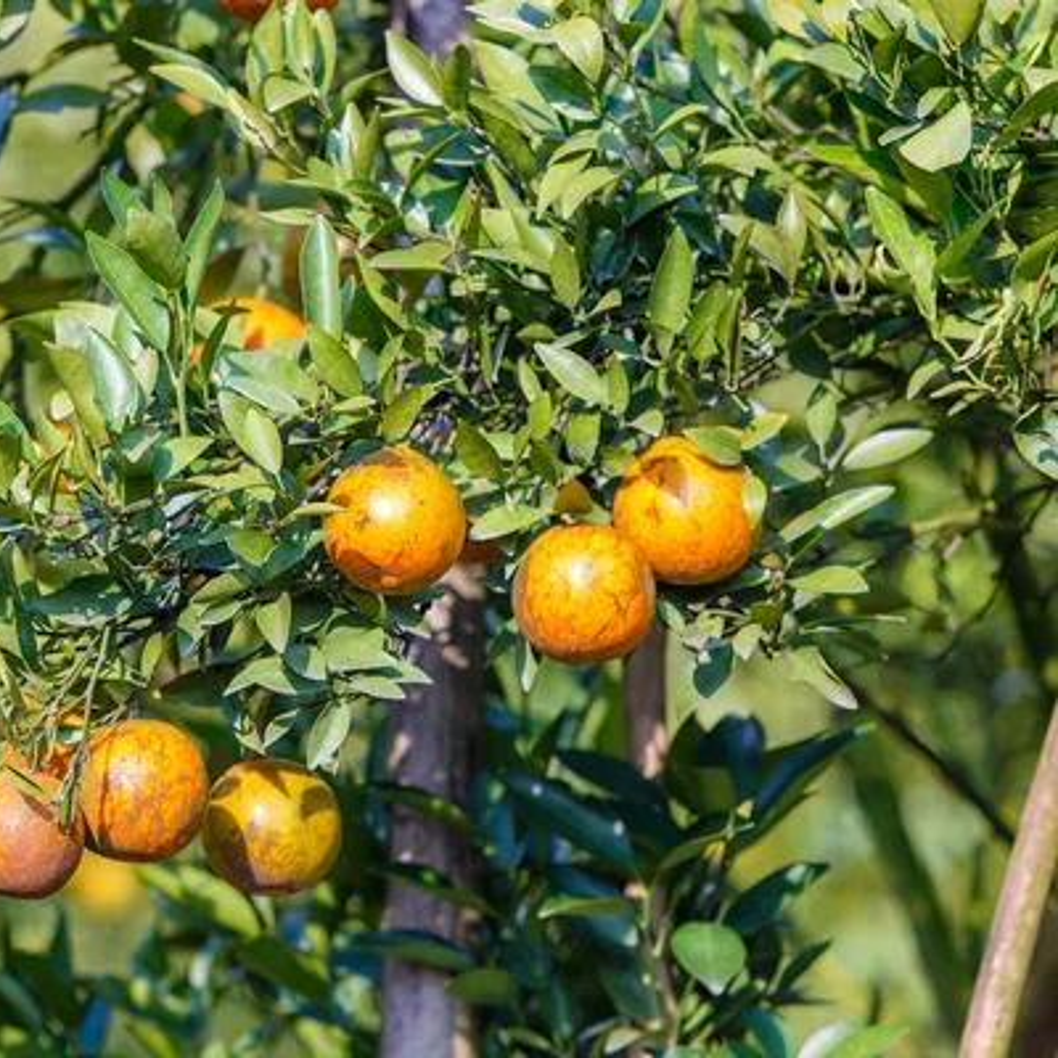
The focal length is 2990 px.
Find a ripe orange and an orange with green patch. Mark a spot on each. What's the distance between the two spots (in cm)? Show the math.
Ripe orange: pixel (395, 522), depth ≈ 124.2 cm
Orange with green patch: pixel (686, 514), depth ≈ 129.8 cm
Offset across the image ≈ 12.9 cm
Depth offset = 129.8 - 124.2 = 5.6 cm
Total distance = sqrt(offset across the image^2 + depth offset^2) = sqrt(12.9^2 + 5.6^2) = 14.1 cm
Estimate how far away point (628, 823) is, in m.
1.617
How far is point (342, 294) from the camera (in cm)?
135.9
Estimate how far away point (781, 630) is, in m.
1.339
